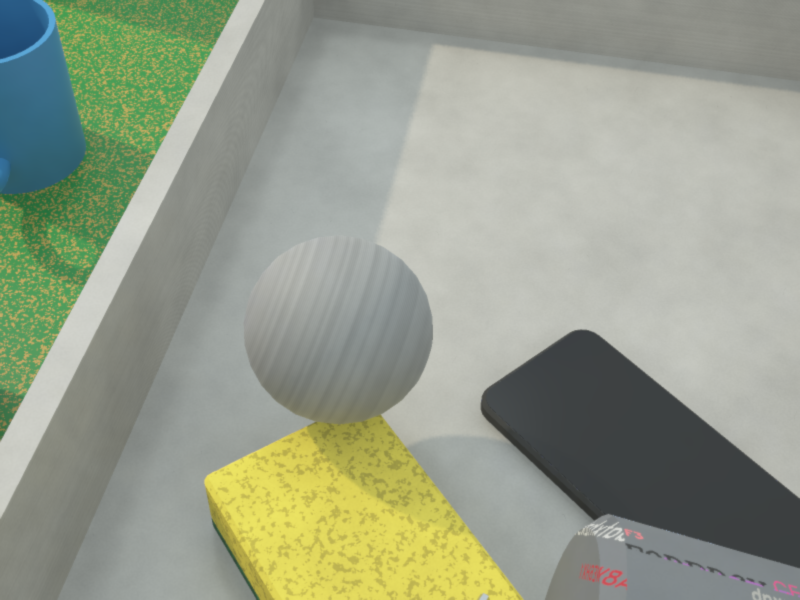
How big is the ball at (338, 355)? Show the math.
Real size ≈ 7.0 cm
Opposite edges: (338, 235), (338, 423)
Size in the image = 423 - 235 = 188 px
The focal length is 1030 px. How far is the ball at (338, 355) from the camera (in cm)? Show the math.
Depth = focal length · real size / size in the image = 1030 · 7.0 / 188 = 38.4 cm
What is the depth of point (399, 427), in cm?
45.2
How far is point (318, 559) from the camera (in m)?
0.37
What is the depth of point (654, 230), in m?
0.54
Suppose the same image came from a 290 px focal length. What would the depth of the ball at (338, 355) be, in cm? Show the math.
Depth = focal length · real size / size in the image = 290 · 7.0 / 188 = 10.8 cm
